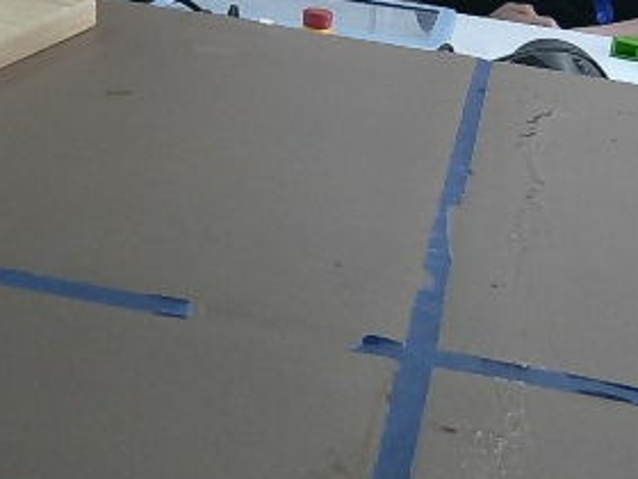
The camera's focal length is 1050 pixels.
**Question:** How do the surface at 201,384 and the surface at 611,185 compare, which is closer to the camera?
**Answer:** the surface at 201,384

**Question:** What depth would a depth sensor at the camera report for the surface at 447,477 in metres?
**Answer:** 0.264 meters

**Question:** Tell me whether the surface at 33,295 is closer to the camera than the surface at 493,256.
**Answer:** yes

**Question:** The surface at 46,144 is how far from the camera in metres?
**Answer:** 0.445 meters

